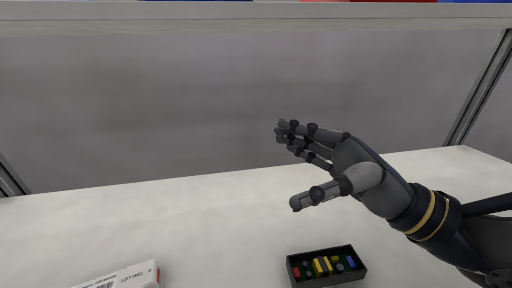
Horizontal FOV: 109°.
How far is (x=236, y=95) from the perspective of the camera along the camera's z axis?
0.99m

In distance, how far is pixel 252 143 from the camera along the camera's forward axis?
3.734 feet

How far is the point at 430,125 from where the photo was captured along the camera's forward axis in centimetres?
130.4

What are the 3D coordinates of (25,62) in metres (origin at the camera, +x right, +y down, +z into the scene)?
(-0.986, -0.349, 0.782)

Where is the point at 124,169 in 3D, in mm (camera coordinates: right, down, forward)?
(-776, 151, 1079)

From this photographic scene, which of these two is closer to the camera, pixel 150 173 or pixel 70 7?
pixel 70 7

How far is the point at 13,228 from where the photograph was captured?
0.43 meters

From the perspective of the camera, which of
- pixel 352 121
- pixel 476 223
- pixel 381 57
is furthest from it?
pixel 352 121

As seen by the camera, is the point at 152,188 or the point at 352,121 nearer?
the point at 152,188

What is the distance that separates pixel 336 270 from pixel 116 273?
377 mm

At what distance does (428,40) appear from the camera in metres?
1.02

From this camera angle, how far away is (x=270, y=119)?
1.08 metres

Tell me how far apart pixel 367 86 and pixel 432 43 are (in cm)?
40.6

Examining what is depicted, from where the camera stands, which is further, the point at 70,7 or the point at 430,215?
the point at 70,7

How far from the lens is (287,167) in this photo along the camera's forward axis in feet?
2.05

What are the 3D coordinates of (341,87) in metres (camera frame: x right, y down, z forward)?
(0.498, -0.329, 1.065)

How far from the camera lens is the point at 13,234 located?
419mm

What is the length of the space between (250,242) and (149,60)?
0.90 metres

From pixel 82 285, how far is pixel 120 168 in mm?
936

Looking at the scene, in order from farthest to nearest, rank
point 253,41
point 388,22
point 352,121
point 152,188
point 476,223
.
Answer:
point 352,121 > point 253,41 > point 152,188 > point 388,22 > point 476,223

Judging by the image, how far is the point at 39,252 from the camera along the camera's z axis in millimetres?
379

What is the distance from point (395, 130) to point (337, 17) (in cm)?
132.0

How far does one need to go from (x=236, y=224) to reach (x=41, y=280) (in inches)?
14.26
